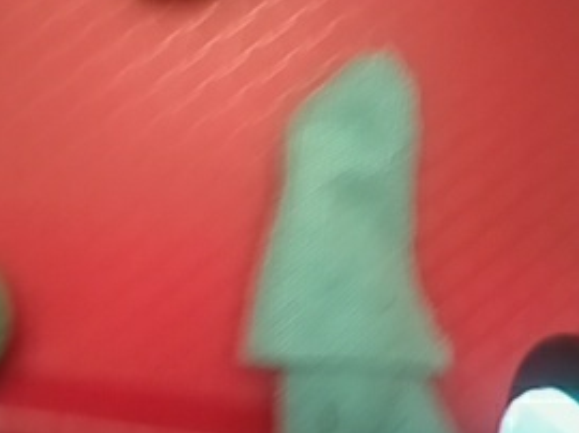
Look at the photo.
Determine the distance from the blue cloth at [359, 296] to the surface at [260, 146]. (in cm) Format: JSON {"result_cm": 5.3}
Determine the distance from the surface at [131, 204] to the surface at [427, 127]. (in cm) Format: JSON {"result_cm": 9.3}
Determine the distance from the surface at [490, 63] to the surface at [395, 309]. (in cm) Format: JSON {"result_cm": 8.2}
